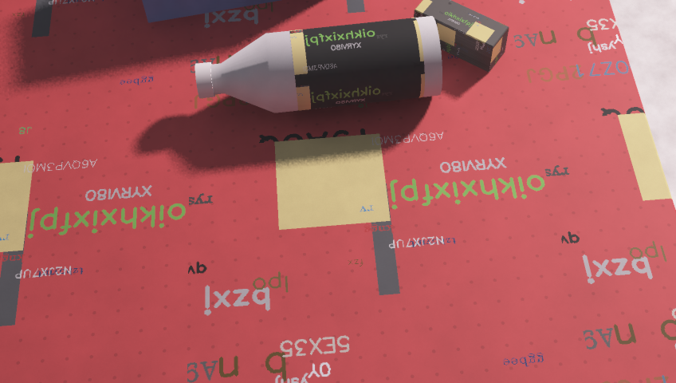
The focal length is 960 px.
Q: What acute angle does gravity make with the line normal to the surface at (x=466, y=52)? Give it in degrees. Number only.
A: 90
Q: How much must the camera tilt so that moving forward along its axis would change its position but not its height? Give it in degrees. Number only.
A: 57
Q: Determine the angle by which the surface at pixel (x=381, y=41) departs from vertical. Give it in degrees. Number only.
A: 78
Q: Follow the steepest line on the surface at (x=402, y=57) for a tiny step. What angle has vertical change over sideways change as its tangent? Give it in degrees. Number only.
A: 37
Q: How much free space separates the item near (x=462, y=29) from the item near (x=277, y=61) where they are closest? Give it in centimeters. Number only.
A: 1
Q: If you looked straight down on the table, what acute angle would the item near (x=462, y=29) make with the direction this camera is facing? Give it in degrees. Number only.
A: 53
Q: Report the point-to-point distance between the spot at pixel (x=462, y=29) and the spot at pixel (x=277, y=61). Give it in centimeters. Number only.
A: 17
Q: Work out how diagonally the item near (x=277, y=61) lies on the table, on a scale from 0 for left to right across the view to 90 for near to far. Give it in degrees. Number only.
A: 6
